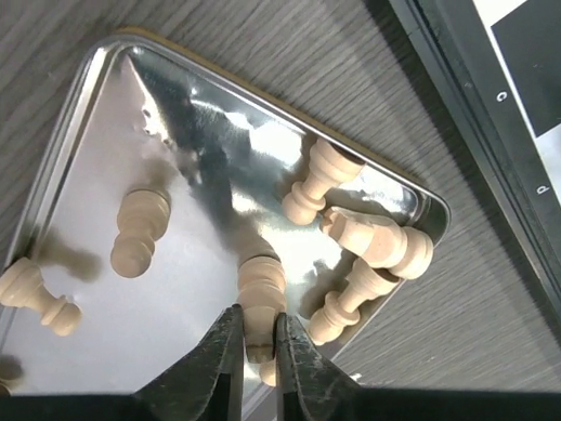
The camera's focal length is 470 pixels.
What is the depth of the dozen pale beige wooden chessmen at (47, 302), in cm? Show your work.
True span ≈ 2.9 cm
Edge pixels: (3, 273), (78, 323)
Apparent span = sqrt((78 - 3)^2 + (323 - 273)^2) = 90 px
Distance from the camera = focal length * true span / apparent span = 470 * 2.9 / 90 = 15.1 cm
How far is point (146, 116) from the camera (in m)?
0.13
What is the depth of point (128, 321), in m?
0.18
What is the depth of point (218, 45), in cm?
12.2
